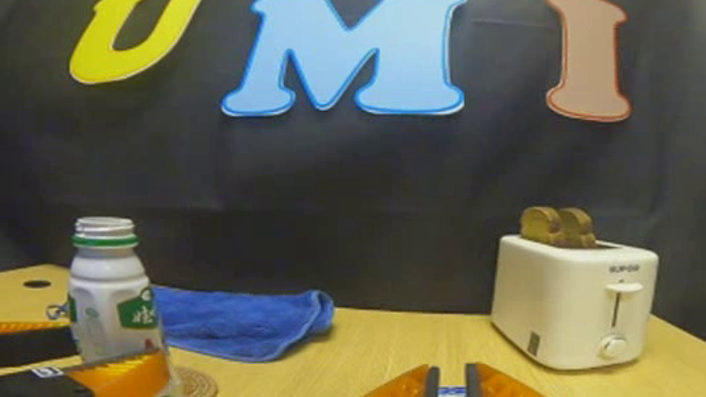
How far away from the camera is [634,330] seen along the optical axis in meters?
0.332

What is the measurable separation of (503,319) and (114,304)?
0.466 metres

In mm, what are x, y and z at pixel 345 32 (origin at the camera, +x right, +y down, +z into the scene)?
(-24, -304, 589)

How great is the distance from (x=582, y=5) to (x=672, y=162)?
14.56 inches

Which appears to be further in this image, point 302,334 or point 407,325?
point 407,325

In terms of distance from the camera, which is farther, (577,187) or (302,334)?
(577,187)

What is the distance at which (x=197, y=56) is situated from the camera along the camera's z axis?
0.610 m

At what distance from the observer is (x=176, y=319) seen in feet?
1.430

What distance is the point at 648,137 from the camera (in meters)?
0.540

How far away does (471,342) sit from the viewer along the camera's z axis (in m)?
0.450

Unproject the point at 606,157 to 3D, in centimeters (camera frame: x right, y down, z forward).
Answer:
(40.3, -8.7, 55.0)

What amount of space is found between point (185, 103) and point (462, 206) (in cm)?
49.2

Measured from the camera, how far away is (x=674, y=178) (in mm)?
526

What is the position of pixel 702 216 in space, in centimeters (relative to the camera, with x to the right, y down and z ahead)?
(62.0, 1.8, 50.6)

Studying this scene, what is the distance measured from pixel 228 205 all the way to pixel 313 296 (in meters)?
0.220

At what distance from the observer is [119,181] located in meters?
0.623

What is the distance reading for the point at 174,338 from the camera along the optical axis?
0.407m

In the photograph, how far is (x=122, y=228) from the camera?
19.6cm

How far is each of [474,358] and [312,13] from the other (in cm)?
62.5

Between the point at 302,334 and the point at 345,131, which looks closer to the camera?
the point at 302,334

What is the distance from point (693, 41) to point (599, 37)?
10.26 inches
